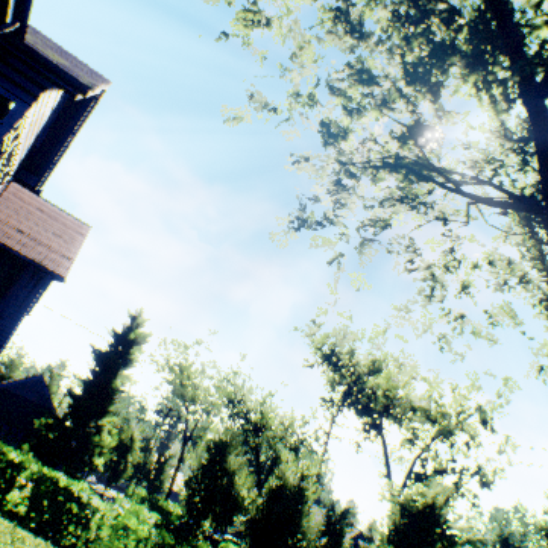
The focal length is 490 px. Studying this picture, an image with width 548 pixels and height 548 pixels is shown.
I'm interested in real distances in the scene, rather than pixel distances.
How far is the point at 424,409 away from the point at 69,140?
35393 millimetres

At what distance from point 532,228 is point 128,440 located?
39.5 metres

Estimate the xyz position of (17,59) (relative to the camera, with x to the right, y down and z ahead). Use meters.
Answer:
(-4.42, -3.70, 7.72)

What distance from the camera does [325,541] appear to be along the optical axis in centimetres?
3547

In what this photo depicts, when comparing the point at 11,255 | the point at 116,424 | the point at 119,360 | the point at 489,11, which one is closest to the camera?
the point at 489,11

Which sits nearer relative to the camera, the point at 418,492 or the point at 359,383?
the point at 418,492

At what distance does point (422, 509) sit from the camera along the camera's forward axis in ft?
55.3

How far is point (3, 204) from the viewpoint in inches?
848

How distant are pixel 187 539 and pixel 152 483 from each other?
4013 cm

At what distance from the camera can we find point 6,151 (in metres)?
8.58

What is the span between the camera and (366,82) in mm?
12953

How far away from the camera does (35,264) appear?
1927 centimetres

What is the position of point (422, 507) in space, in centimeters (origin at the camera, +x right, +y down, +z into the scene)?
(472, 727, 1713)

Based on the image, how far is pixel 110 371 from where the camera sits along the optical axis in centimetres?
4137

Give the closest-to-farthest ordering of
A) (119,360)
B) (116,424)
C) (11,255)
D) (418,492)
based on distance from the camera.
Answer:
(418,492), (11,255), (119,360), (116,424)

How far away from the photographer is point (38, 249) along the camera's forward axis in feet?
66.8

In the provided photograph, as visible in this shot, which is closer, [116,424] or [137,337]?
[137,337]

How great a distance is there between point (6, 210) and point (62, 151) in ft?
38.1

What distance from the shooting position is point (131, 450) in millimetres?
44292

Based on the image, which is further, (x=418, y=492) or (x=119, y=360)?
(x=119, y=360)

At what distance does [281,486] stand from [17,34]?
67.3ft

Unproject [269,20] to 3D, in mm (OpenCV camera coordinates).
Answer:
(-152, -7849, 13911)

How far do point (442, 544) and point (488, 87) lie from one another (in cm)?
1331
